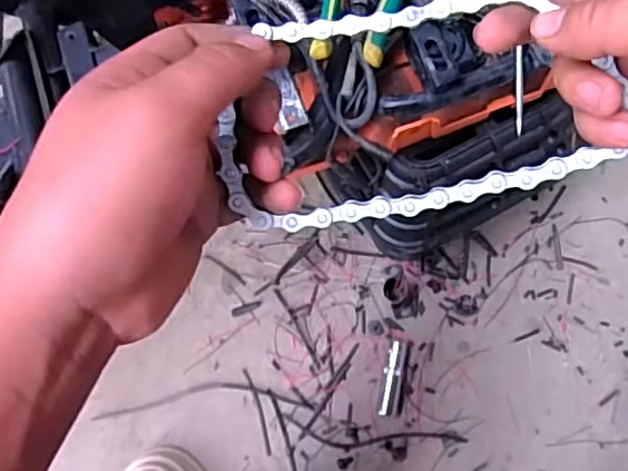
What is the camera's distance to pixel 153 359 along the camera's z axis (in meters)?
0.80

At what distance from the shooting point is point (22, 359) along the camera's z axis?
217 mm

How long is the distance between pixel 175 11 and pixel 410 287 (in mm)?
400

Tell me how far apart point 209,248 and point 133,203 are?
61.1cm

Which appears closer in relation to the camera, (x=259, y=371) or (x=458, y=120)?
(x=458, y=120)

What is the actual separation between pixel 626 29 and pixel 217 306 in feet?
2.19

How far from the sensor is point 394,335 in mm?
760

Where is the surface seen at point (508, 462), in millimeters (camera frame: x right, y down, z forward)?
(217, 250, 722)

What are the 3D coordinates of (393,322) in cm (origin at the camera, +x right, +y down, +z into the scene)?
(9.6, 10.1, 76.4)

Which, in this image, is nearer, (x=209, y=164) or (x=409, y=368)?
(x=209, y=164)

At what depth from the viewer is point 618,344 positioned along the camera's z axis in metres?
0.72

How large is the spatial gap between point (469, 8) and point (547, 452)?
611 millimetres

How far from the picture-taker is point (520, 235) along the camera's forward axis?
757 millimetres

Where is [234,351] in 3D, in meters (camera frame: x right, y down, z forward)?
(-0.089, 0.133, 0.793)

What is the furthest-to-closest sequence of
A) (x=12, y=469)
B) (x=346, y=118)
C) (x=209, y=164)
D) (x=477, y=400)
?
(x=477, y=400) > (x=346, y=118) > (x=209, y=164) > (x=12, y=469)

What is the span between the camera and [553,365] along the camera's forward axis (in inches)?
28.71

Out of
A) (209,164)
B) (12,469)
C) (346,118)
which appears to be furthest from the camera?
(346,118)

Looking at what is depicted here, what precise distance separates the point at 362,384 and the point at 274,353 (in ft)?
0.36

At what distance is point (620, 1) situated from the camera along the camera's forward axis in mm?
193

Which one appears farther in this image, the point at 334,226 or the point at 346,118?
the point at 334,226

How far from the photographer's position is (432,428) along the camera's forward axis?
0.74 metres

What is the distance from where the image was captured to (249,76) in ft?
0.79

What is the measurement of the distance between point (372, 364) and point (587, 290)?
10.55 inches
